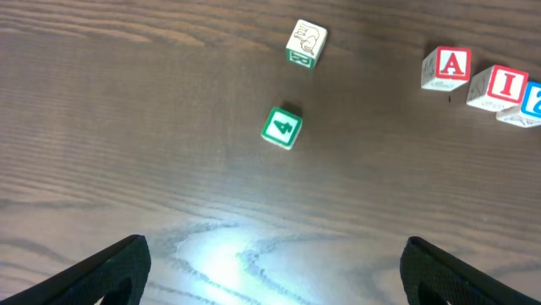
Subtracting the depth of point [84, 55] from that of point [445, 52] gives -62 millimetres.
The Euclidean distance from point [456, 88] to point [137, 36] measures 340 millimetres.
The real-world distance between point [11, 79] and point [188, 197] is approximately 250 millimetres.
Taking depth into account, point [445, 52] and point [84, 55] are 372 millimetres apart.
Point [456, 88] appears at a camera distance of 270 millimetres.
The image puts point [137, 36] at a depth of 302 millimetres.
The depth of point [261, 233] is 276 millimetres.
